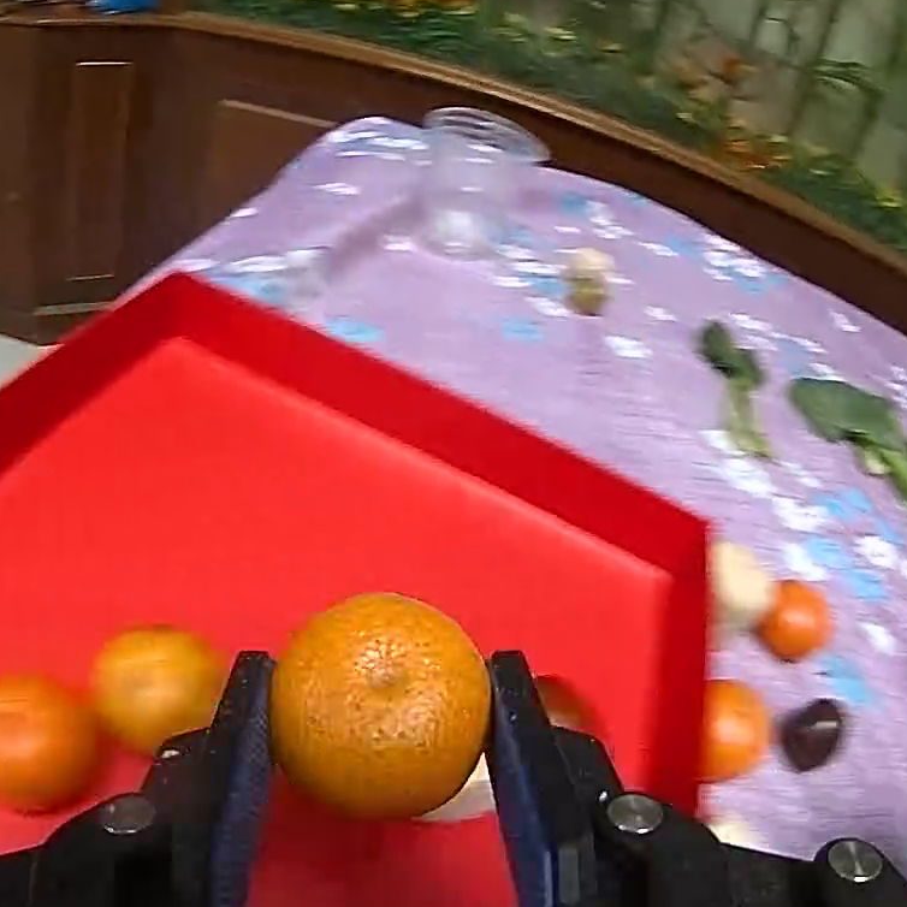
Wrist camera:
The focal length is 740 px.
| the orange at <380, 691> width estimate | 1.3 in. |
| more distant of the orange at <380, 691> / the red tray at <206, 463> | The red tray. |
